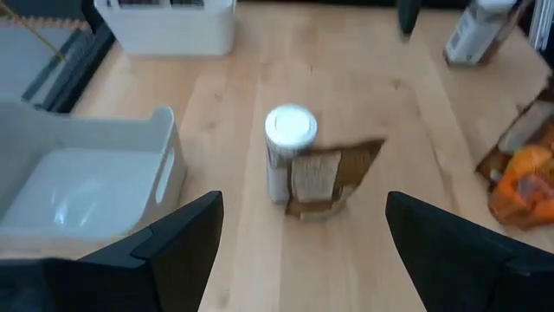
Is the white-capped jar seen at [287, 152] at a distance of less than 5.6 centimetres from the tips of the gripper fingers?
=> no
